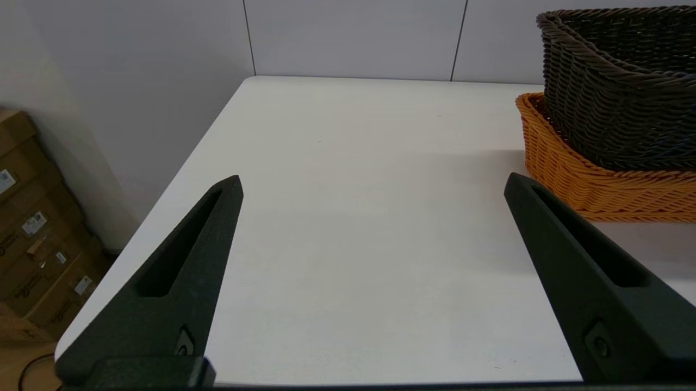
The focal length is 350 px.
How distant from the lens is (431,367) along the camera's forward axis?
0.27 meters

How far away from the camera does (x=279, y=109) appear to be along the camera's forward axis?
58.9cm

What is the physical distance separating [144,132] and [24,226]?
0.41 m

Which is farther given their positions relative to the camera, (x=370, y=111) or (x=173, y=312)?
(x=370, y=111)

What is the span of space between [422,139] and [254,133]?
254mm

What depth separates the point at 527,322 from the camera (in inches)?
12.02

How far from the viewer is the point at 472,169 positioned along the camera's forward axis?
483 millimetres

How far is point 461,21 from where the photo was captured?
0.64m

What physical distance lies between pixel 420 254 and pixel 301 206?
14.7cm

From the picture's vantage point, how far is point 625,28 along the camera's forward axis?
0.43 meters

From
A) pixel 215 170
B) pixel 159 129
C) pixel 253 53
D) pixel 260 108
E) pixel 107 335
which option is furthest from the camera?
pixel 159 129

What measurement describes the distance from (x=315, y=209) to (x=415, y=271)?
0.14 metres

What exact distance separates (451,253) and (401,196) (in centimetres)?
10.1

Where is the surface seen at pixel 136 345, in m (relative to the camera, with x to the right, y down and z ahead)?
(-0.040, 0.027, 0.064)

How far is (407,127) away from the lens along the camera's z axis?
564 mm

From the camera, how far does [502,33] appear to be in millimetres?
652

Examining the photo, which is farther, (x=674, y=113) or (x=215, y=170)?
(x=215, y=170)

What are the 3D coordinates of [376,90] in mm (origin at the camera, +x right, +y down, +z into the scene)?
(44, -209, 665)

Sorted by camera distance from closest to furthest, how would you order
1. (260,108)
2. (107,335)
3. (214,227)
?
(107,335), (214,227), (260,108)

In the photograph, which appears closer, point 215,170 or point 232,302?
point 232,302

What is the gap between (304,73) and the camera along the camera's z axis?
27.75 inches

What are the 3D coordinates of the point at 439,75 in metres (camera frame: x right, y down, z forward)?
(0.174, -0.252, 0.706)

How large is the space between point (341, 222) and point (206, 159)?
8.57 inches
